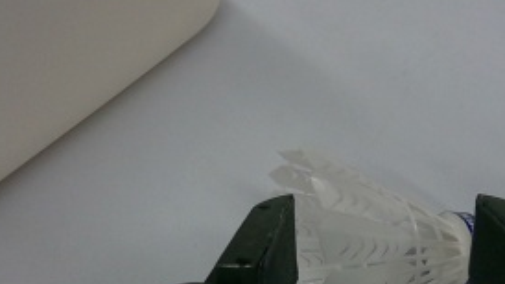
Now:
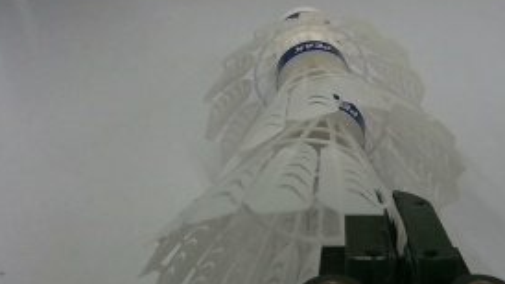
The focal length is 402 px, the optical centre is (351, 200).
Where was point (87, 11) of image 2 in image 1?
out of view
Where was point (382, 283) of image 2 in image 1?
on the gripper
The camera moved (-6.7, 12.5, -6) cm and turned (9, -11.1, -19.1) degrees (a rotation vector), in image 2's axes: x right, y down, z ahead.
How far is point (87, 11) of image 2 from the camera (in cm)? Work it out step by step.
In image 1: out of view, so can't triangulate
Depth ~ 18.2 cm
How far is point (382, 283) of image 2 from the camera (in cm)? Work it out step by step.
In image 1: it moves with the camera, so can't triangulate
Depth ~ 7.5 cm
